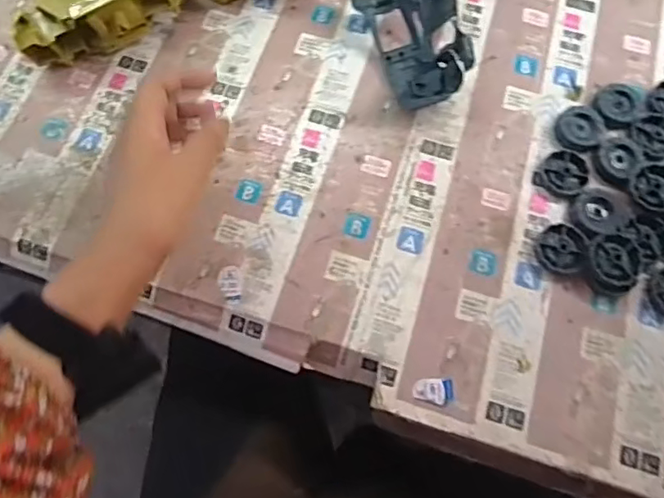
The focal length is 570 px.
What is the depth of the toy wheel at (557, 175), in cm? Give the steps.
Edges: (539, 163), (582, 191)
Actual size ≈ 4.2 cm
Size in pixels = √((582 - 539)² + (191 - 163)²) = 51 px
Depth = focal length × actual size / size in pixels = 570 × 4.2 / 51 = 46.9 cm
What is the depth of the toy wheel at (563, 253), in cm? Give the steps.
Edges: (561, 223), (561, 277)
Actual size ≈ 4.2 cm
Size in pixels = 277 - 223 = 54 px
Depth = focal length × actual size / size in pixels = 570 × 4.2 / 54 = 44.3 cm
